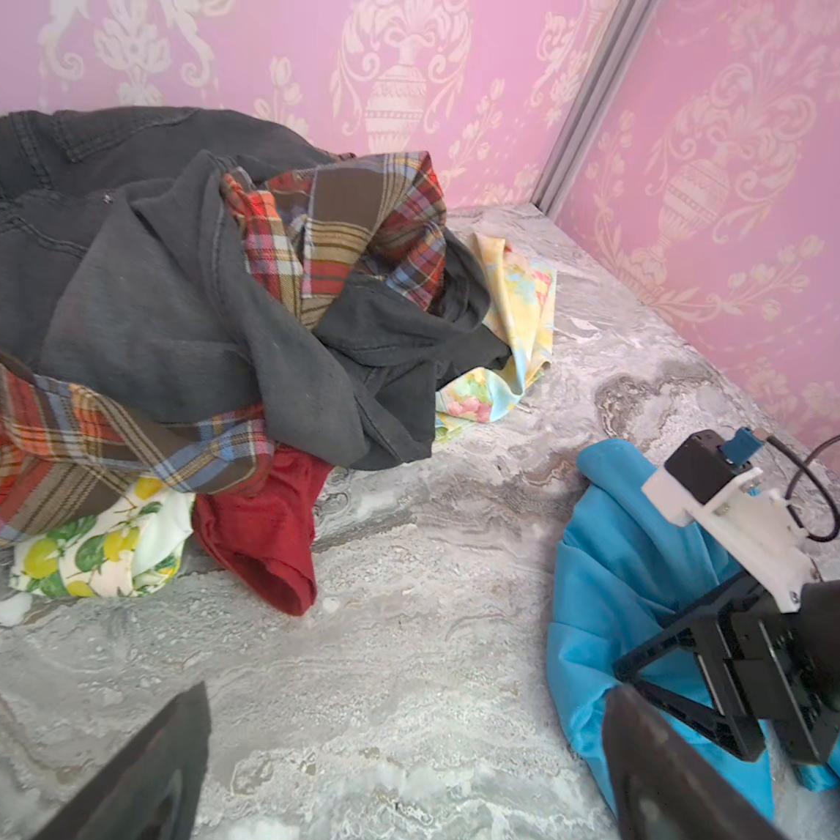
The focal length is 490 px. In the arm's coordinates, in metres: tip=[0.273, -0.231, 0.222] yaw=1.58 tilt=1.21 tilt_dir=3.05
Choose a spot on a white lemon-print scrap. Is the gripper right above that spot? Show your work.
White lemon-print scrap: at (97, 548)
Spot straight below the gripper: (292, 833)
Offset right in the picture ~ -0.123 m
Offset up in the picture ~ 0.109 m
Picture right, in the arm's axes = (cos(yaw), sin(yaw)) = (cos(1.58), sin(1.58)) = (-0.009, 1.000)
Picture up, in the arm's axes = (-sin(yaw), cos(yaw)) = (-1.000, -0.009)
Move = offset right * picture right + offset up * picture up = -0.123 * (-0.009, 1.000) + 0.109 * (-1.000, -0.009) = (-0.108, -0.124) m
Target = tip + move = (0.273, -0.231) + (-0.108, -0.124) = (0.165, -0.355) m
Distance to move = sqrt((-0.108)**2 + (-0.124)**2) = 0.164 m
Lined up (within 0.02 m)? 0.164 >= 0.02, so no
